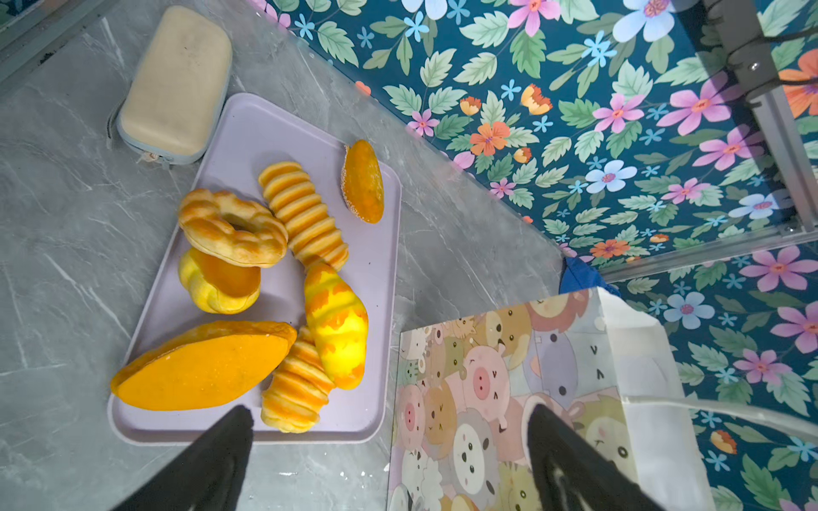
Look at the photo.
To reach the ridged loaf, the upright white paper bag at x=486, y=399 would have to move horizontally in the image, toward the left.
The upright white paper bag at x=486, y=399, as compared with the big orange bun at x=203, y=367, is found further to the right in the image.
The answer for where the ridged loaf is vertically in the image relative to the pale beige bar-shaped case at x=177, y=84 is down.
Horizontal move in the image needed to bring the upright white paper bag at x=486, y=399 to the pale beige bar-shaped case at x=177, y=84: left.
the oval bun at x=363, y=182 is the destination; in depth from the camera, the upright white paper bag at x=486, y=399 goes farther
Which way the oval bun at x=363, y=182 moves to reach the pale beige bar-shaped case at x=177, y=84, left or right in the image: left.
